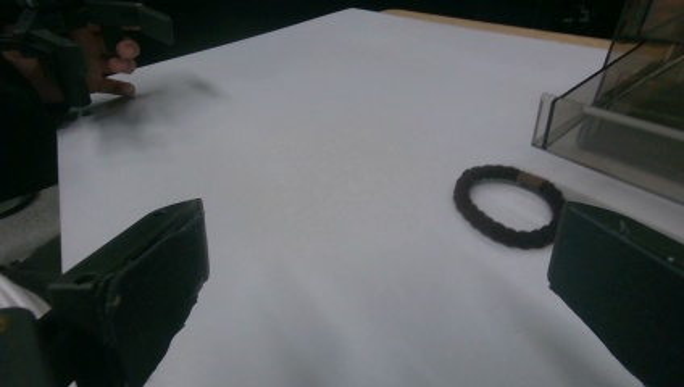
Of the two, point [631, 215] and point [133, 305], which is closest to the camera?
A) point [133, 305] B) point [631, 215]
A)
Estimate the distance from the camera to point [334, 183].
A) 0.149 metres B) 0.237 metres
B)
Given point [489, 349] and point [78, 24], return the one closer to the camera.
A) point [489, 349] B) point [78, 24]
A)
Next: point [487, 371] or point [287, 63], which is closer to the camera?
A) point [487, 371] B) point [287, 63]
A)
